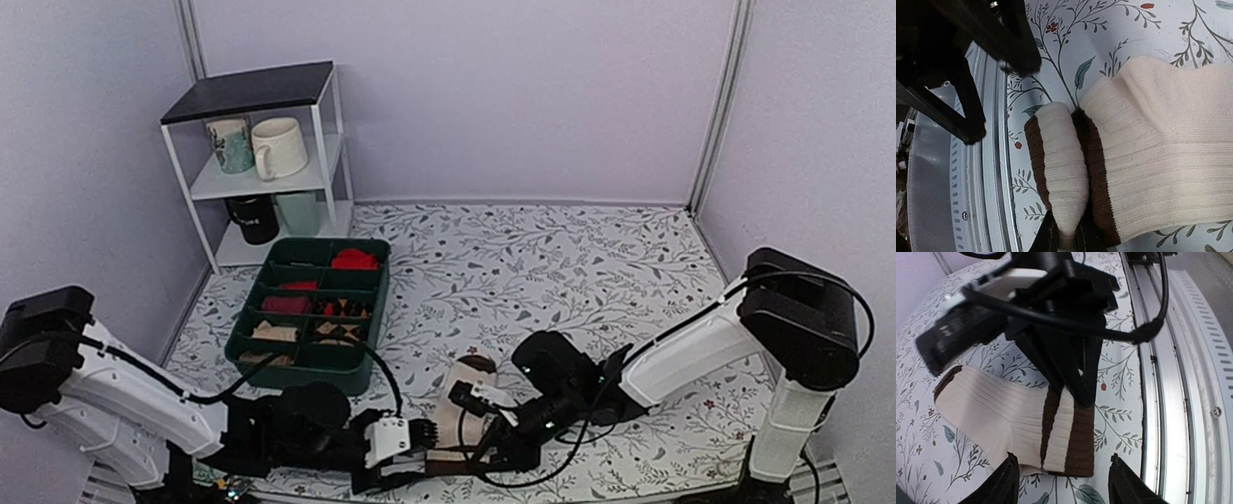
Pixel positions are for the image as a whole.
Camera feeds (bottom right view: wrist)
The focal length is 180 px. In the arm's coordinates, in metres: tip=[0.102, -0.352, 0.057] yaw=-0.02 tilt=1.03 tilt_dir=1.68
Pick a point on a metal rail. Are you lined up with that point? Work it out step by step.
Metal rail: at (1159, 409)
Going straight down, the gripper lands at: (1071, 467)
Error right in the picture ≈ 0.079 m
Error up in the picture ≈ 0.047 m
Picture right, in the arm's axes = (cos(yaw), sin(yaw)) = (cos(-0.02), sin(-0.02)) = (1.000, -0.020)
Picture up, in the arm's axes = (-sin(yaw), cos(yaw)) = (0.020, 1.000)
Move = error right × picture right + error up × picture up = 0.079 × (1.000, -0.020) + 0.047 × (0.020, 1.000) = (0.080, 0.045) m
Goal = tip + move = (0.102, -0.352) + (0.080, 0.045) = (0.182, -0.307) m
Distance to move = √(0.080² + 0.045²) = 0.092 m
Lined up (within 0.02 m)? 0.092 ≥ 0.02, so no
